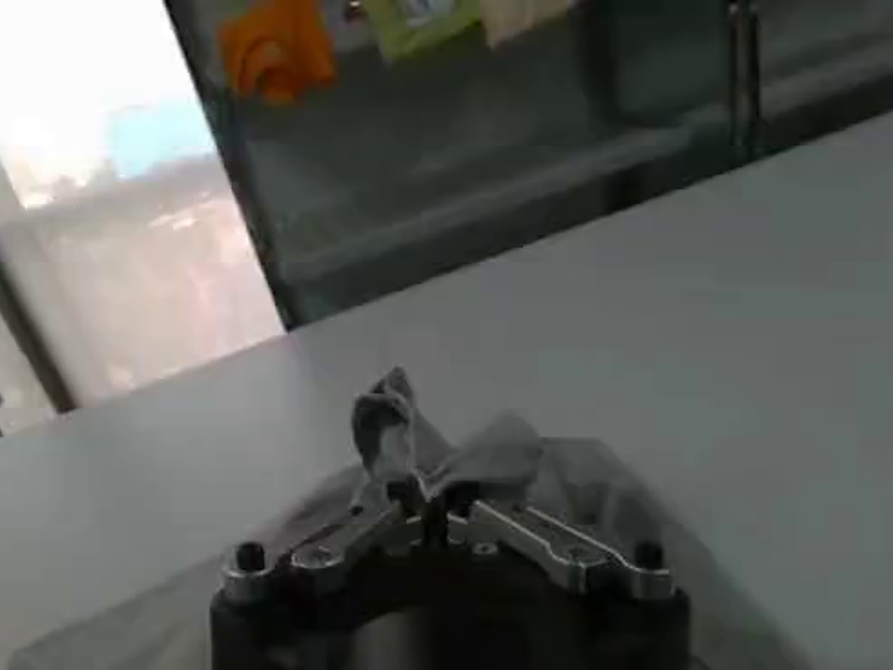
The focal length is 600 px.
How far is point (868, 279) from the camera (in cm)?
39.7
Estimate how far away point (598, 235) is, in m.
0.622
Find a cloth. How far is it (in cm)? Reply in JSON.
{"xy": [276, 40], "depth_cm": 99.5}
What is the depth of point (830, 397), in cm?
30.3
